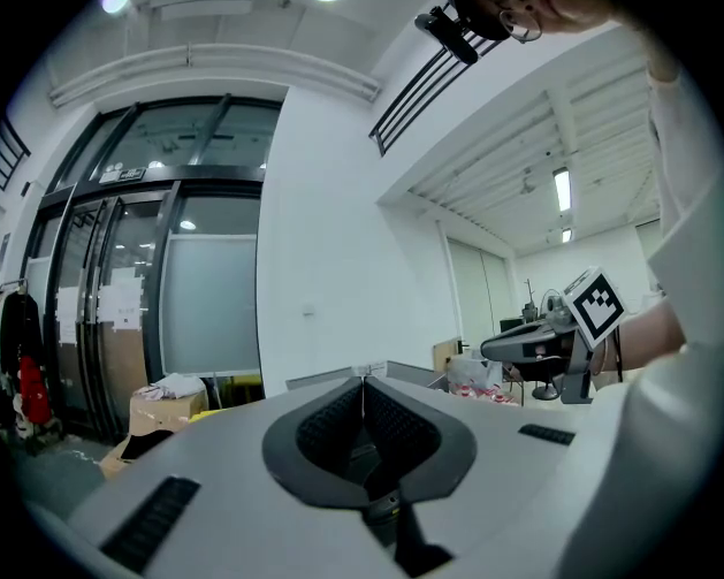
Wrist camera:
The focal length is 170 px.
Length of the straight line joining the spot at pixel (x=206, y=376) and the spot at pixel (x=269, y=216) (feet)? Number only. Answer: 4.7
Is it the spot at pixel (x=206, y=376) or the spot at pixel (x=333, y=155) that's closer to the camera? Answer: spot at pixel (x=206, y=376)
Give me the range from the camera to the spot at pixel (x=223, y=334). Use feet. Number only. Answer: 4.0
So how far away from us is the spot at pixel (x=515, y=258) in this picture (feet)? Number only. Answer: 13.7
